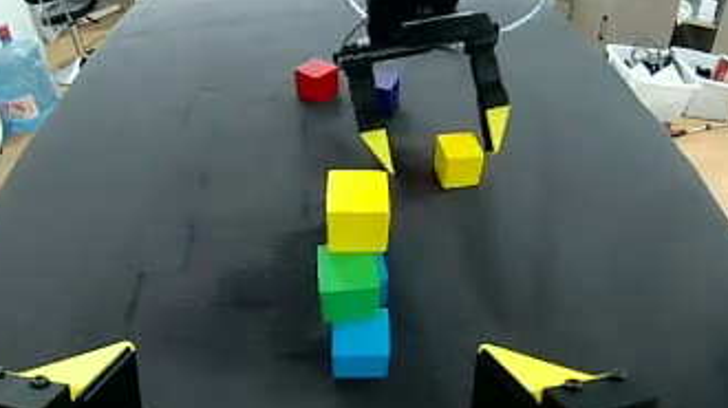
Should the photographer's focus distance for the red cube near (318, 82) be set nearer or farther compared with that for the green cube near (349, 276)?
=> farther
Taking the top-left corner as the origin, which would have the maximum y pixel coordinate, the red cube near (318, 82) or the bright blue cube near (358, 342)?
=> the bright blue cube
